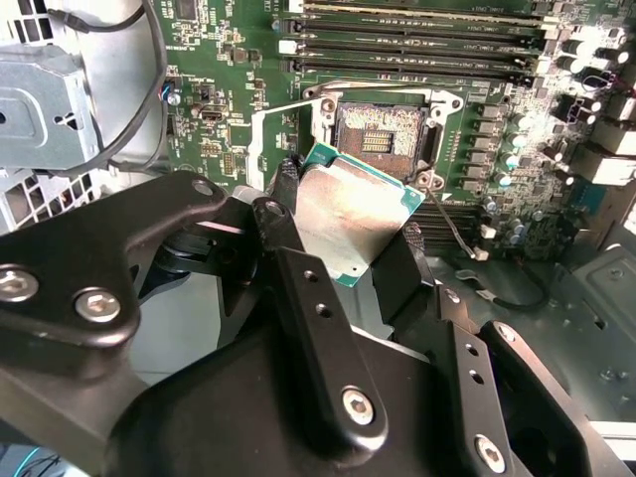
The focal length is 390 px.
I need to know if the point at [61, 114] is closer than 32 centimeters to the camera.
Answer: yep
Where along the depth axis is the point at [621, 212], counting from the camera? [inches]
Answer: About 10.1 inches from the camera.
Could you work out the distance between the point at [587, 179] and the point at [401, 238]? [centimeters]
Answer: About 18.7 centimeters, straight-line.
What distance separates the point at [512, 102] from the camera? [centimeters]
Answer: The depth is 25.2 centimeters.
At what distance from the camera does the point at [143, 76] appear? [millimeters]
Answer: Estimated at 252 millimeters.
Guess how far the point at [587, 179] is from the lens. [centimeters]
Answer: It's about 25.4 centimeters away.
